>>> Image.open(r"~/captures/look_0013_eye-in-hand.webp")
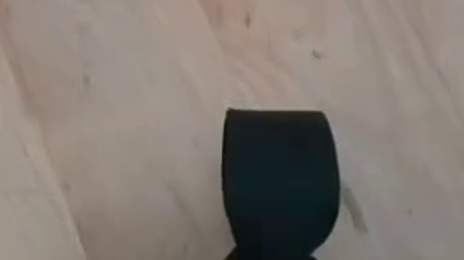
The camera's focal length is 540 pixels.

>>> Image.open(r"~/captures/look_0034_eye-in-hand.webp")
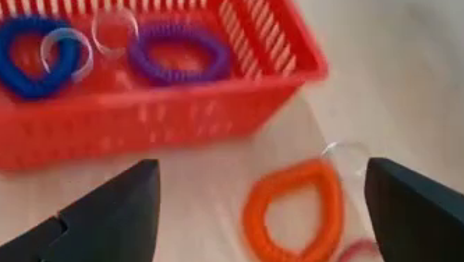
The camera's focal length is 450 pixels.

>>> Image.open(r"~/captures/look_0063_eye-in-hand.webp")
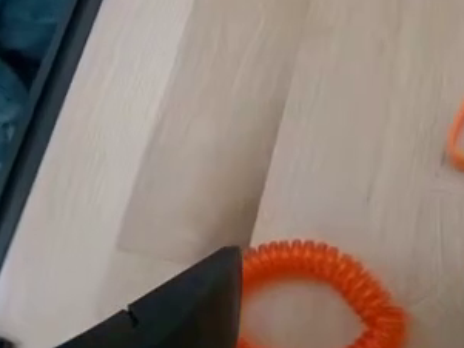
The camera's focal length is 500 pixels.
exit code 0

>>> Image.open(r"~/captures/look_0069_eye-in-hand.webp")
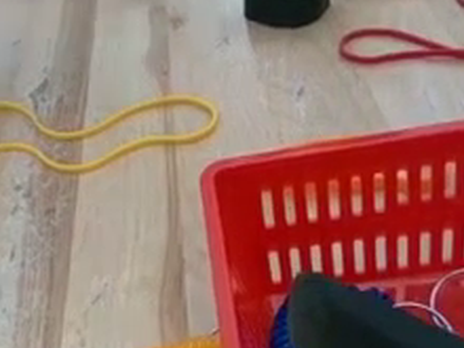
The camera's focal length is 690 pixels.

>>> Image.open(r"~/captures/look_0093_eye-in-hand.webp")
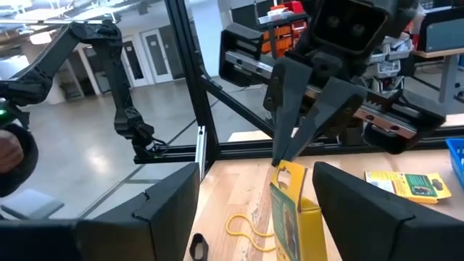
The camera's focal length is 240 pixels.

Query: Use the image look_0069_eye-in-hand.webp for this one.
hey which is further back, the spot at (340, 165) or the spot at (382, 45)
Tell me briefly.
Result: The spot at (382, 45) lies farther out.
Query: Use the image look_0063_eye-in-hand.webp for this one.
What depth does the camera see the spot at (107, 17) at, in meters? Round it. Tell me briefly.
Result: 0.21 metres or so.
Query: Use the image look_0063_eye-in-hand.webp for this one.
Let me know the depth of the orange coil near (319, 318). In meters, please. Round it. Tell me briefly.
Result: Maybe 0.13 metres.
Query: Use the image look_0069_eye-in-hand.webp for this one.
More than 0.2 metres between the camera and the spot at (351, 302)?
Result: no
